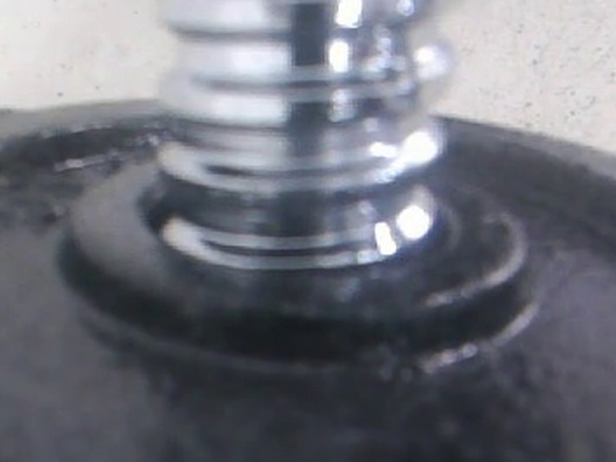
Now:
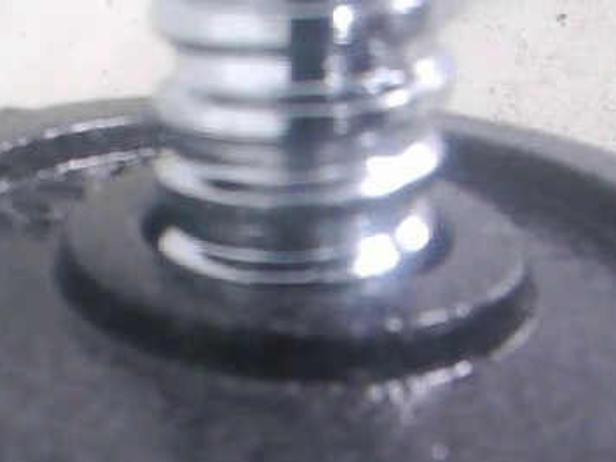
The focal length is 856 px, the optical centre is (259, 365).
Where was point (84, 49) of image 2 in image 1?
out of view
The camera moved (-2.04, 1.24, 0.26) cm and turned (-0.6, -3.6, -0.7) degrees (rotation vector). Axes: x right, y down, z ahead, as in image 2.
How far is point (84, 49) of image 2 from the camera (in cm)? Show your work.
In image 1: out of view, so can't triangulate
Depth by eye ≈ 27.5 cm
